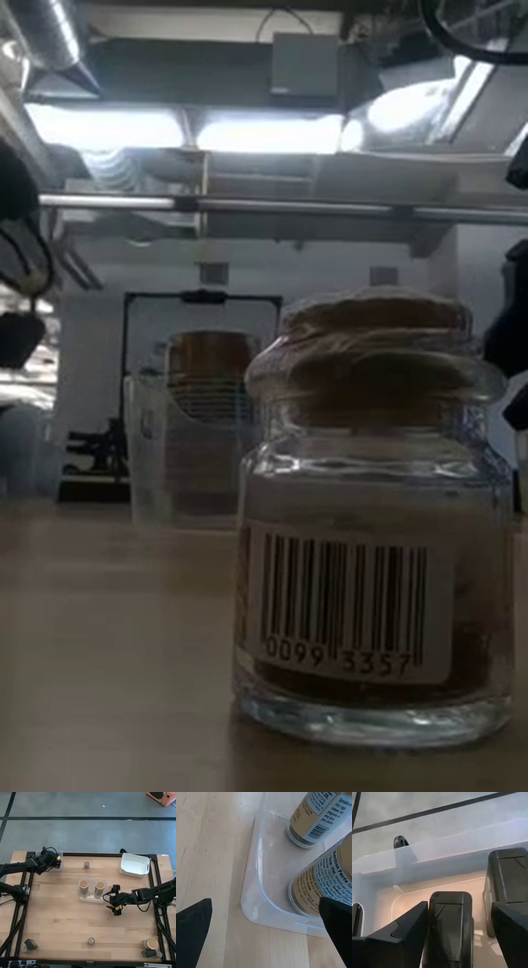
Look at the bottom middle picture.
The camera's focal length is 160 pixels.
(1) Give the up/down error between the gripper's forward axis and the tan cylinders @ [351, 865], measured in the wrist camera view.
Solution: up 2.5 centimeters
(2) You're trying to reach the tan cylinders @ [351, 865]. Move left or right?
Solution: right
